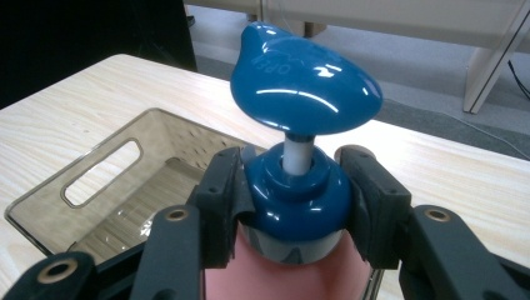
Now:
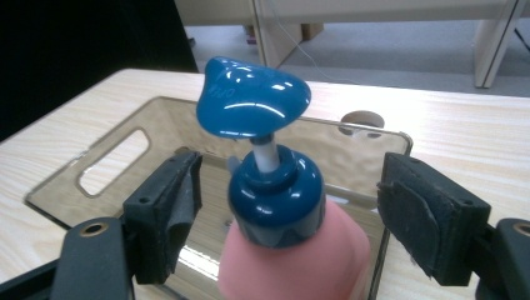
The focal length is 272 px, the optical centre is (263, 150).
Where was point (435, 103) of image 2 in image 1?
[427, 147]
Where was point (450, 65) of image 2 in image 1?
[443, 85]
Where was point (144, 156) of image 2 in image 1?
[136, 165]
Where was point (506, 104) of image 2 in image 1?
[492, 160]
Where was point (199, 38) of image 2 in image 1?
[199, 17]
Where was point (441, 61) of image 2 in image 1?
[435, 80]
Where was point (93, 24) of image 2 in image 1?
out of view
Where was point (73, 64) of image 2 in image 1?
[63, 31]
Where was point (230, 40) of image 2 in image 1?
[231, 24]
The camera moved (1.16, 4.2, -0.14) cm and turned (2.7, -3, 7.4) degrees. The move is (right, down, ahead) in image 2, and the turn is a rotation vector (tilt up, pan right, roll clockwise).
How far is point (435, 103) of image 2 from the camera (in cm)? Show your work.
In image 1: (427, 147)
Lens distortion: small
Corrected for the turn = (427, 147) rotated by (-2.7, 3, -7.4) degrees = (446, 137)
Parallax in y = 137 - 103 = 34 px
Pixels from centre = 137 - 150 = -13 px
Depth = (focal length * move down - pixels from centre * move ahead) / parallax = (272 * 4.2 - (-13) * (-0.14)) / 34 = (1142.4 - 1.82) / 34 = 1140.58 / 34 = 33.5 cm
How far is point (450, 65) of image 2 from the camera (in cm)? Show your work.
In image 1: (443, 85)
Lens distortion: small
Corrected for the turn = (443, 85) rotated by (-2.7, 3, -7.4) degrees = (452, 72)
Parallax in y = 72 - 65 = 7 px, too small to triangulate
Depth by eye ~ 162.1 cm
